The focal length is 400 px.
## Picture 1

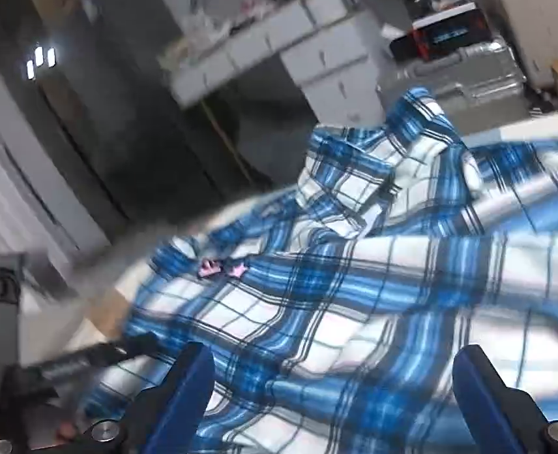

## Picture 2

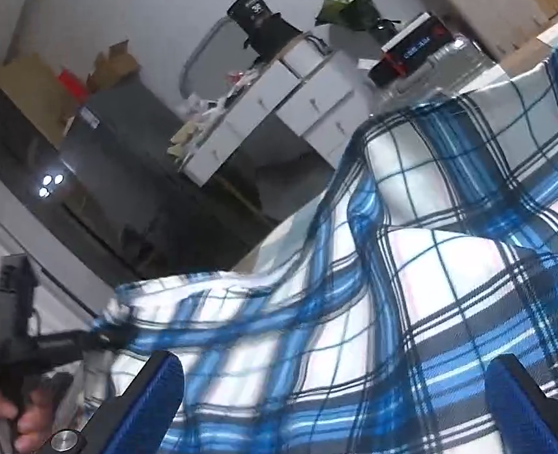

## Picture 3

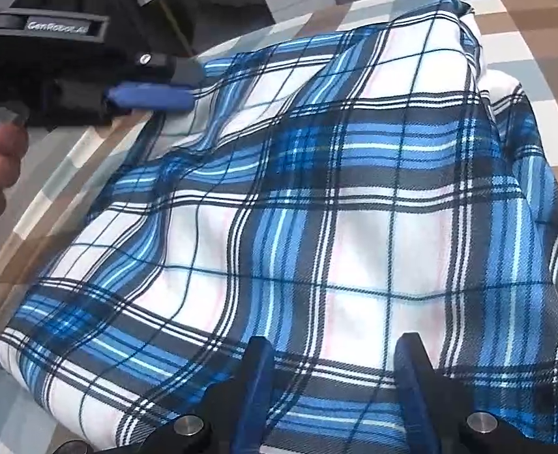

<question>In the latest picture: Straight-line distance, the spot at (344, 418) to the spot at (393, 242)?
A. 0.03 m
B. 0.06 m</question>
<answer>B.</answer>
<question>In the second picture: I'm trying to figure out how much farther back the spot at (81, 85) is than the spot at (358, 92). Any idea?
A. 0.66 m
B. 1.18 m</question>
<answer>A.</answer>
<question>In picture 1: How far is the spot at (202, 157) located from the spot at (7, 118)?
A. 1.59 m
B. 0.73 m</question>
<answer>A.</answer>
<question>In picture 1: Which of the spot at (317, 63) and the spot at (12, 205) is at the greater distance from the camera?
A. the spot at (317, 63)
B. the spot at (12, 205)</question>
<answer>B.</answer>
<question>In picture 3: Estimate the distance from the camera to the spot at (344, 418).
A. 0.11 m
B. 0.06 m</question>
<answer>A.</answer>
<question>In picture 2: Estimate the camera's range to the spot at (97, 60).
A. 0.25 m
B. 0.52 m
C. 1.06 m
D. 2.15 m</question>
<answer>D.</answer>
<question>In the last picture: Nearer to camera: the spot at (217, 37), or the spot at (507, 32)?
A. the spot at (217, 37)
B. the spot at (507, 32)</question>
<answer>B.</answer>
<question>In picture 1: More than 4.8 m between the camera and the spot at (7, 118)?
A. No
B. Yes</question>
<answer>A.</answer>
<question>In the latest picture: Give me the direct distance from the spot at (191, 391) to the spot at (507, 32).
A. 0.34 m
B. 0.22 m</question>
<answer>A.</answer>
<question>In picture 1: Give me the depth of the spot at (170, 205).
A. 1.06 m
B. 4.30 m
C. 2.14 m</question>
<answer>C.</answer>
